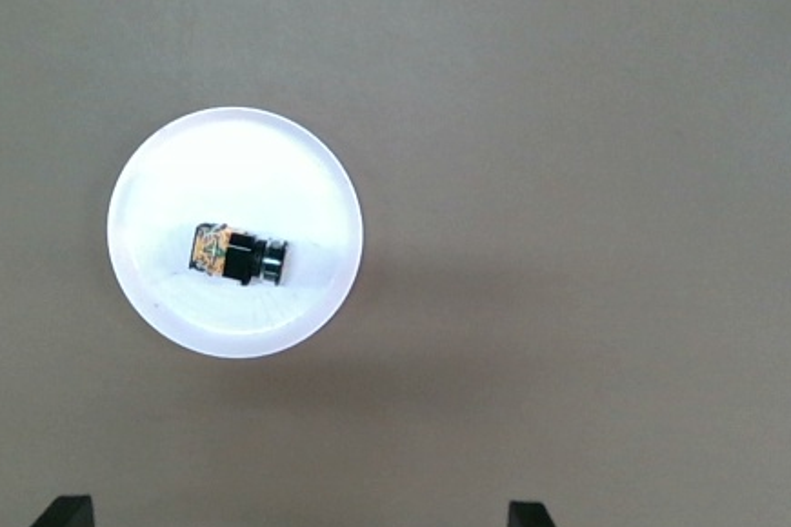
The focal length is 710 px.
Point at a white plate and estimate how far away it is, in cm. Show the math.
Location: (246, 169)
Edges: (108, 232), (362, 232)
Apparent size = 362 - 108 = 254 px
Actual size ≈ 18.6 cm
Depth = focal length · actual size / apparent size = 710 · 18.6 / 254 = 52.0 cm
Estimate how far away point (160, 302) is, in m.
0.531
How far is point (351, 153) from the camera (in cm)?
52.3
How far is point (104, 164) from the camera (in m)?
0.516
